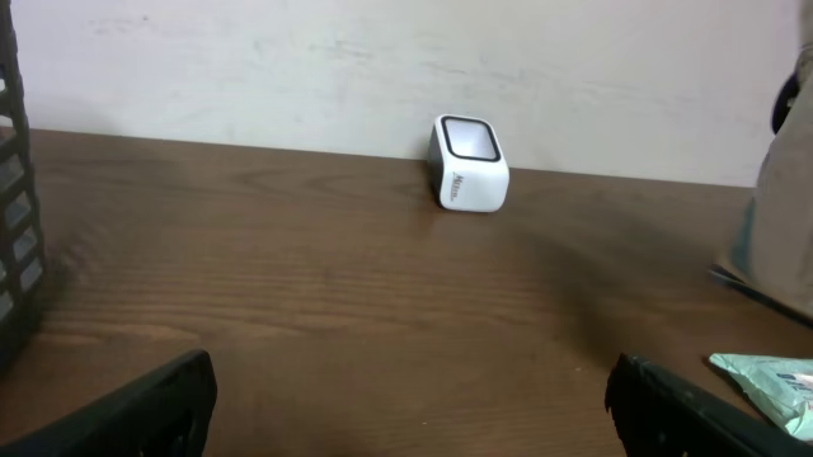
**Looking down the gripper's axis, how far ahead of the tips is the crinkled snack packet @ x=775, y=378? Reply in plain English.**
To be level with the crinkled snack packet @ x=775, y=378, the gripper must still advance 7.1 inches.

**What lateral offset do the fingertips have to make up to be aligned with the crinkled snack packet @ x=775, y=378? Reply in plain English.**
To line the gripper up with the crinkled snack packet @ x=775, y=378, it needs to move 12.0 inches to the right.

